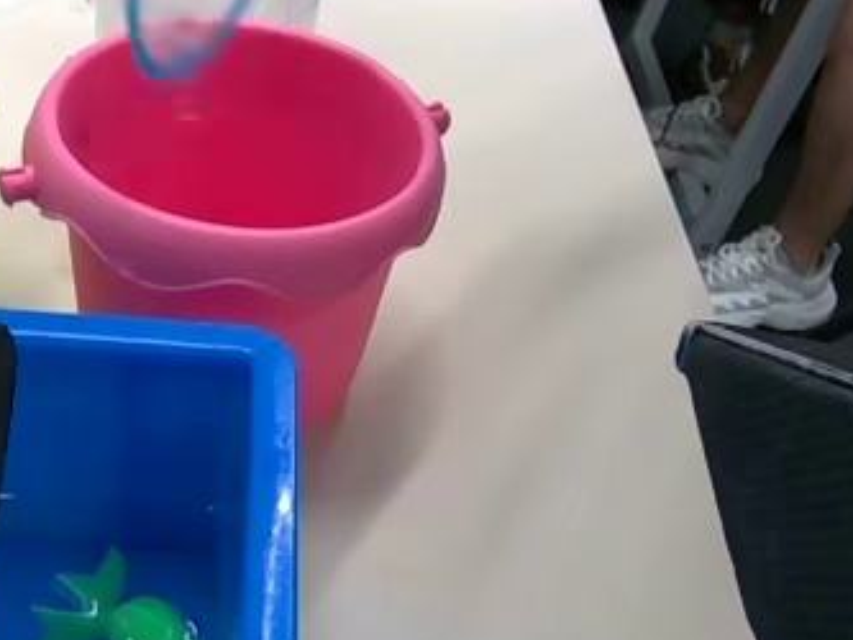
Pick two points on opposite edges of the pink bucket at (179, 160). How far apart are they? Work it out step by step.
True size ≈ 10.6 cm
Endpoints: (44, 92), (387, 266)
Size in pixels = √((387 − 44)² + (266 − 92)²) = 385 px
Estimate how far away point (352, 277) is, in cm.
26.1
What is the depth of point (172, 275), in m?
0.255
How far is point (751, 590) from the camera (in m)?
0.086
